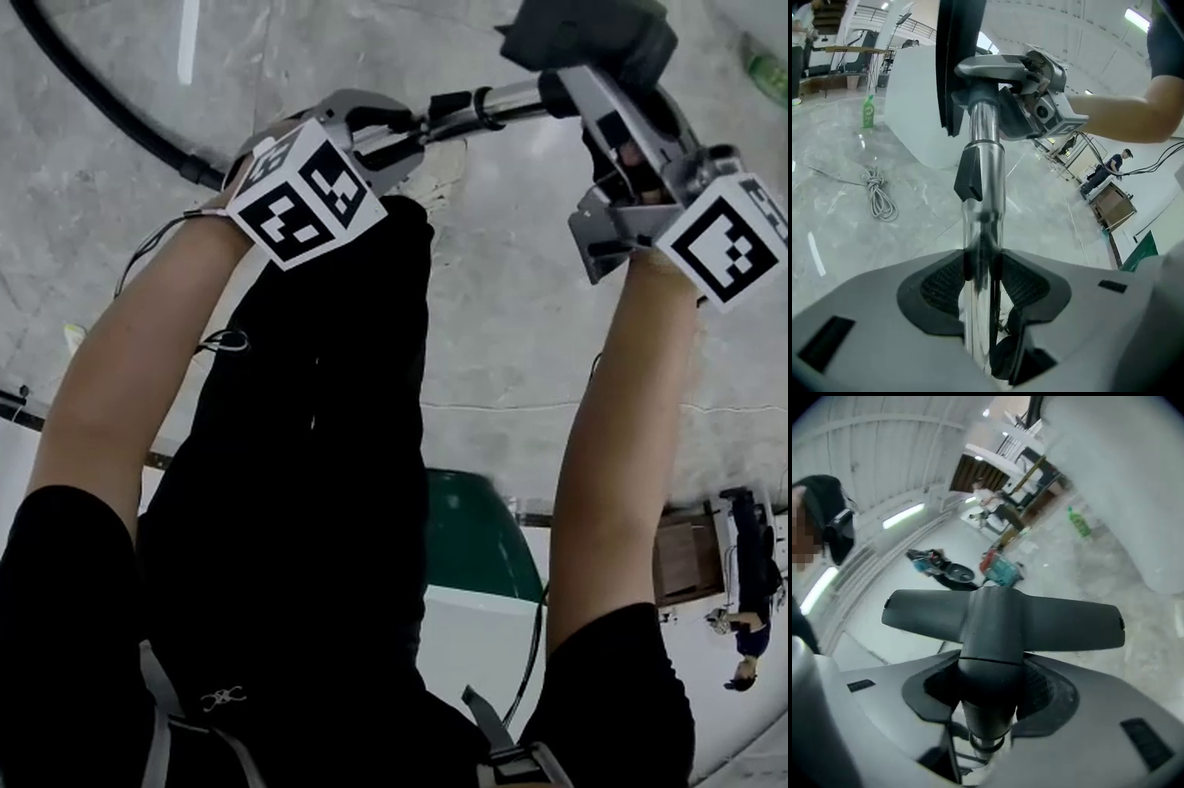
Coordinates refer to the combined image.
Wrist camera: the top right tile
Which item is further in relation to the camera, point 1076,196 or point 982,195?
point 1076,196

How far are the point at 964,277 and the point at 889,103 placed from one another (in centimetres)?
111.1

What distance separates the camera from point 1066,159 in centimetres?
423.0

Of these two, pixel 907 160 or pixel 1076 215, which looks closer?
pixel 907 160

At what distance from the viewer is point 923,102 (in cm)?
41.1

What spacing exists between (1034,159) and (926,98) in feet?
6.852

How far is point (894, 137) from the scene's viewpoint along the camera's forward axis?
0.601 metres

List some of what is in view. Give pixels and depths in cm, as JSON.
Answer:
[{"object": "chrome wand", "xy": [985, 167], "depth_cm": 10.7}]

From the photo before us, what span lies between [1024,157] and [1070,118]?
5.912 feet

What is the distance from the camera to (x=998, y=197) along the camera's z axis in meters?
0.107

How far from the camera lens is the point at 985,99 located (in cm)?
11.9

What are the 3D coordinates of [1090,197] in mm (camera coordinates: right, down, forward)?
(2729, 60, 2528)

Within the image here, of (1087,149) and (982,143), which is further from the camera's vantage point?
(1087,149)

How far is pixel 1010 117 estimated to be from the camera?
15.1 cm

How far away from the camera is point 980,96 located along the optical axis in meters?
0.119

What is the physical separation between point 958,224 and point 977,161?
0.405 meters

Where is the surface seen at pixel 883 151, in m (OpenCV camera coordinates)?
(-0.587, -0.253, 0.492)

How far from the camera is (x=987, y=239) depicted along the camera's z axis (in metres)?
0.101
